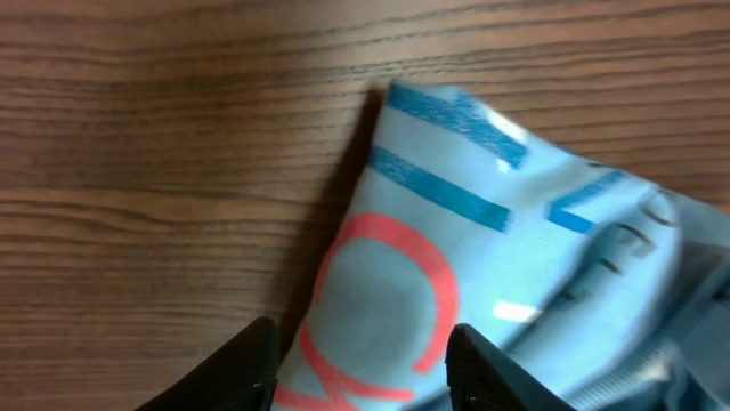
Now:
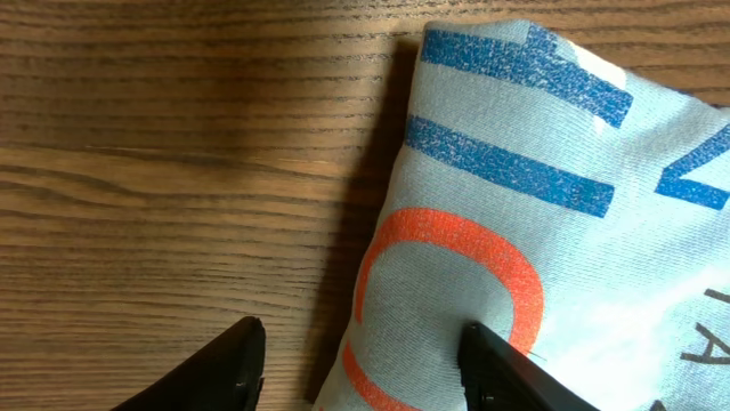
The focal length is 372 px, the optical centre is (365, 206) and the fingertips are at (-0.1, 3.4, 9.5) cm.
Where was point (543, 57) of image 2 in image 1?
[464, 113]
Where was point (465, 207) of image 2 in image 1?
[405, 215]
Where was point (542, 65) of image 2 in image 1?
[464, 119]
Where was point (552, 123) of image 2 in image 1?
[469, 161]
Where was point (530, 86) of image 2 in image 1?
[455, 132]
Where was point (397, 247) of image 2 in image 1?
[353, 242]
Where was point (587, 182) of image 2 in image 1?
[494, 206]
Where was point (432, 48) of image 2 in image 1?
[394, 97]
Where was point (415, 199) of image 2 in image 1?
[371, 206]
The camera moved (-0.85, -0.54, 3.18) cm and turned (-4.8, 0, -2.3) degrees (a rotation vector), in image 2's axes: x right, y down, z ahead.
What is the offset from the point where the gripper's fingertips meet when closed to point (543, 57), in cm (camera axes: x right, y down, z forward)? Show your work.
In image 1: (464, 113)
Lens distortion: small
Without the rotation = (464, 113) rotated by (4.8, 0, 2.3) degrees = (471, 83)
Parallax in x = 471 - 543 = -72 px
Pixels from centre = 471 - 365 = 106 px
Depth = (focal length * move right - pixels from centre * move ahead) / parallax = (372 * (-0.85) - 106 * 3.18) / (-72) = (-316.2 - 337.08) / (-72) = -653.28 / (-72) = 9.1 cm
Right of the camera = (x - centre x) * depth / focal length = (543 - 365) * 9.1 / 372 = 4.4 cm
Down from the camera = (y - centre y) * depth / focal length = (57 - 206) * 9.1 / 372 = -3.6 cm
From the fingertips = (right, down, depth) - fingertips = (4.4, -3.6, 9.1) - (-0.1, 3.4, 9.5) = (4.5, -7.0, -0.4) cm
Between the fingers? no
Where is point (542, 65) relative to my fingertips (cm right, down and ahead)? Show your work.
In image 1: (464, 119)
Lens distortion: small
Without the rotation = (464, 119) rotated by (4.8, 0, 2.3) degrees = (470, 90)
Parallax in x = 470 - 542 = -72 px
Pixels from centre = 470 - 365 = 105 px
Depth = (focal length * move right - pixels from centre * move ahead) / parallax = (372 * (-0.85) - 105 * 3.18) / (-72) = (-316.2 - 333.9) / (-72) = -650.1 / (-72) = 9.0 cm
Right of the camera = (x - centre x) * depth / focal length = (542 - 365) * 9.0 / 372 = 4.3 cm
Down from the camera = (y - centre y) * depth / focal length = (65 - 206) * 9.0 / 372 = -3.4 cm
From the fingertips = (right, down, depth) - fingertips = (4.3, -3.4, 9.0) - (-0.1, 3.4, 9.5) = (4.4, -6.8, -0.5) cm
Between the fingers? no
